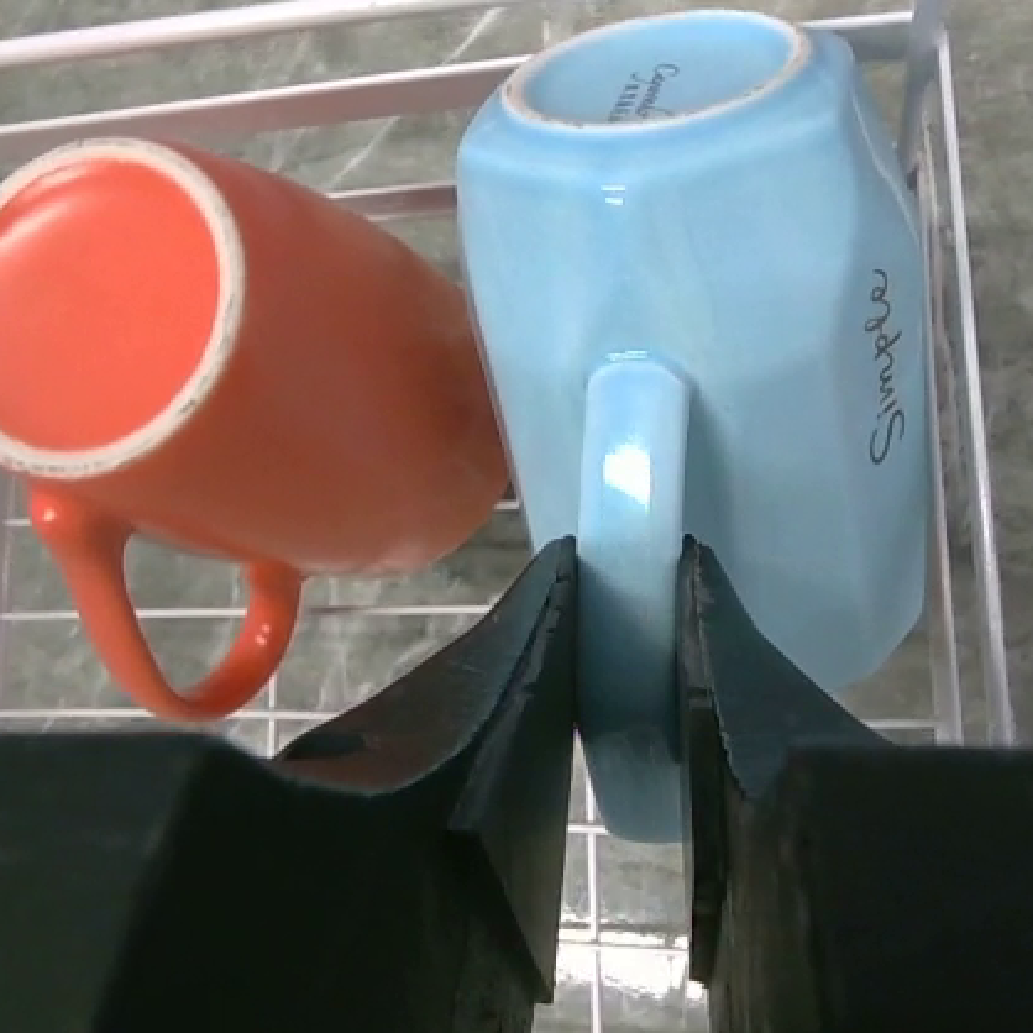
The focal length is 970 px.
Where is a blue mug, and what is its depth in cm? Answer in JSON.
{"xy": [690, 231], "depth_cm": 13.3}
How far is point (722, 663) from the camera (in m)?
0.10
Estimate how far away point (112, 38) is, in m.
0.17
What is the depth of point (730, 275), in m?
0.14
